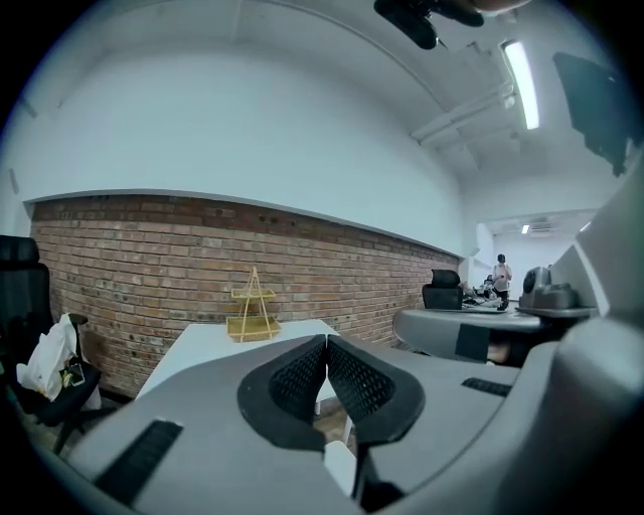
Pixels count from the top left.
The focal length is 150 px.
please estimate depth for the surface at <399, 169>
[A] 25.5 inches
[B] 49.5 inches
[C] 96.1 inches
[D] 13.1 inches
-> B
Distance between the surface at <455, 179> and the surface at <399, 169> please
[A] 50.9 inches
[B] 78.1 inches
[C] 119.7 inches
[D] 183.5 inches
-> B
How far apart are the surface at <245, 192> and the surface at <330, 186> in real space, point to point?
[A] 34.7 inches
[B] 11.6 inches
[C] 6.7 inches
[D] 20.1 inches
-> D
